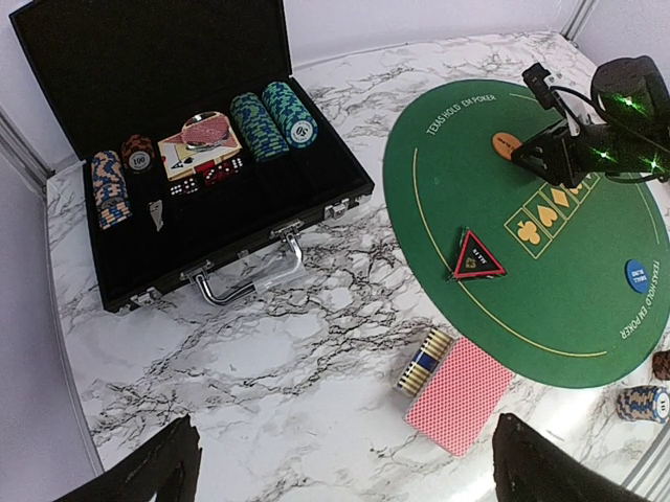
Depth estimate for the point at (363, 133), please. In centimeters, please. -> 42.7 cm
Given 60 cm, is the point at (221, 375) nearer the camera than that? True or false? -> true
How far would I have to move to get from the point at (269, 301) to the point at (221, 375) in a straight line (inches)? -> 3.3 in
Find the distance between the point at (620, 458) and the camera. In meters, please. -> 0.271 m
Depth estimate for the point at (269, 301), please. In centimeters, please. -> 33.1 cm
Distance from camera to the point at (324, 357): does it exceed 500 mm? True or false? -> false
